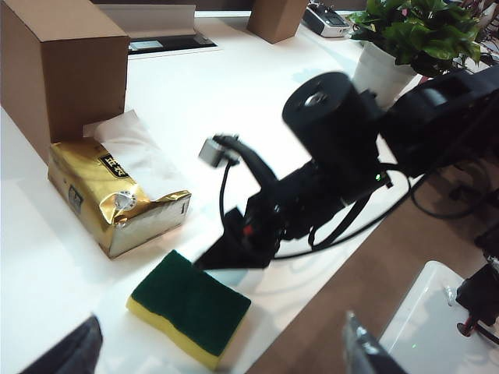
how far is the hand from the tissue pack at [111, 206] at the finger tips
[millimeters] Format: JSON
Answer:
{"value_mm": 301}
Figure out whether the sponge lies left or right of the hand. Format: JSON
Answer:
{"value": "left"}
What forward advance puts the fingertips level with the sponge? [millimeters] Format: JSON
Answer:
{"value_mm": 183}
